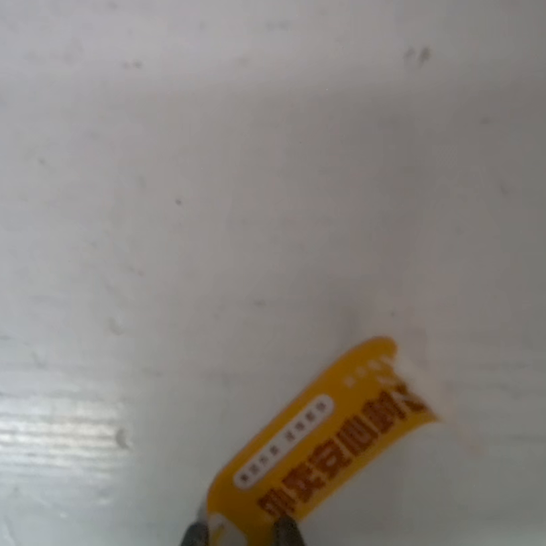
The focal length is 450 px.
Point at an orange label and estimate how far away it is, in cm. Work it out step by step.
Pixel: (357, 408)
Edges: (210, 537), (400, 378)
Size in pixels = sqrt((400 - 210)**2 + (537 - 378)**2) = 248 px
Physical size ~ 4.6 cm
Depth = focal length * physical size / size in pixels = 450 * 4.6 / 248 = 8.3 cm
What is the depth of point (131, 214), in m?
0.071
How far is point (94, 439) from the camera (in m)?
0.081
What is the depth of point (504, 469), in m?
0.083
